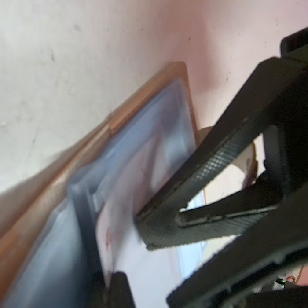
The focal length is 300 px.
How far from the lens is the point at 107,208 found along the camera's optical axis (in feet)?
0.33

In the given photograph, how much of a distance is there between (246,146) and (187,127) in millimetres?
33

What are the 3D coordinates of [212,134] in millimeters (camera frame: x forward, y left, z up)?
(124, -22, 8)

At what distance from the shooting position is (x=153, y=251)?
0.450 ft

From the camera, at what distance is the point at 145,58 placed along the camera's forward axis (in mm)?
110

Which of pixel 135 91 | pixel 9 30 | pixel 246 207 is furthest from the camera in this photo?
pixel 246 207

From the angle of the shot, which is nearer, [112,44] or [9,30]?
[9,30]

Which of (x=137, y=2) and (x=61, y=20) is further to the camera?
(x=137, y=2)

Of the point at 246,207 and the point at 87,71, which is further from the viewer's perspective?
the point at 246,207

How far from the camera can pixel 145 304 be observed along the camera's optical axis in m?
0.13

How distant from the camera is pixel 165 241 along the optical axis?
130mm

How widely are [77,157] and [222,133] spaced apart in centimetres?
6.1

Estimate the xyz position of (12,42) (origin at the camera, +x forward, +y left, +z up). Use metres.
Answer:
(0.059, 0.031, 0.023)

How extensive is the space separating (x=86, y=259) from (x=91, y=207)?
16 millimetres

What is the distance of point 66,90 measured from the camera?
76 mm

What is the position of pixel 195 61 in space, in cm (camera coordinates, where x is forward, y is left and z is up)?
(15.1, -2.0, 4.4)

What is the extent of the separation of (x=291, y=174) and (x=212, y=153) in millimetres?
42

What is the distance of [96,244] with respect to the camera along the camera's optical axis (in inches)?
3.79

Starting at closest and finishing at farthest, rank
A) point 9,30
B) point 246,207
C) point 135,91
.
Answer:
point 9,30, point 135,91, point 246,207

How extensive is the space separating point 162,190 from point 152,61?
48 mm

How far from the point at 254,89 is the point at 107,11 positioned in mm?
70

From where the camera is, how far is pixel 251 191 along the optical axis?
0.480 feet

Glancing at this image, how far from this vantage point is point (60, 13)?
69 mm
